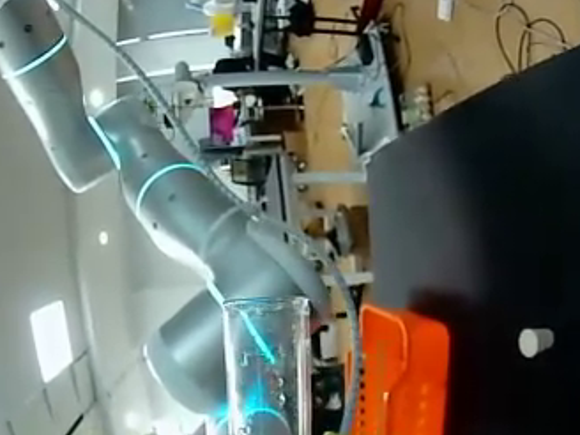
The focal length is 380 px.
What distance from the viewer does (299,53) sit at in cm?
429.0

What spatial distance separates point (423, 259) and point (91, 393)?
392.4 centimetres

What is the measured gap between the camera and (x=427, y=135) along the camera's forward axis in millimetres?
441

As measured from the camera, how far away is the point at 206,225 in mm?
375

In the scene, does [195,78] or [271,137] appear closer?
[195,78]

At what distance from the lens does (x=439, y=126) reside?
410 mm

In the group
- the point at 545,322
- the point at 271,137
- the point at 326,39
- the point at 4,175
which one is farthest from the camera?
the point at 271,137

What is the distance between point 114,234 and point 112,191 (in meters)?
0.587

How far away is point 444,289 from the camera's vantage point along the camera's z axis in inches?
16.41

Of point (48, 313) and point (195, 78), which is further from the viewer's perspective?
point (48, 313)

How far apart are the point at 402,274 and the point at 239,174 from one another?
4333 mm

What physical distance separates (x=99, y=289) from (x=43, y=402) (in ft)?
5.588

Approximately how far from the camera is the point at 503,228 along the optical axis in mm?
311

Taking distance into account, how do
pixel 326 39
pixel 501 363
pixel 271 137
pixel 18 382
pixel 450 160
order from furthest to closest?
pixel 271 137 > pixel 326 39 > pixel 18 382 > pixel 450 160 > pixel 501 363

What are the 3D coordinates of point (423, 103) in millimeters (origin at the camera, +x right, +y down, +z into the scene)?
(660, -584, 1727)

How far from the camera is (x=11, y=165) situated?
7.711 ft

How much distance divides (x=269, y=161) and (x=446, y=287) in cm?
444.2

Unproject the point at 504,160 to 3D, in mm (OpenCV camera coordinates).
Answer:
(195, -62, 302)

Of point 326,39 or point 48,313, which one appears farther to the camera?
point 326,39

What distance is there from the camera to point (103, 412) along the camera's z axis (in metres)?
3.251

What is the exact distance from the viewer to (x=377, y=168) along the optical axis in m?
0.608

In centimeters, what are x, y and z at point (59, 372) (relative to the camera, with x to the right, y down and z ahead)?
(-200.7, 128.1, 261.7)

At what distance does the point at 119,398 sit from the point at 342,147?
367.2 cm
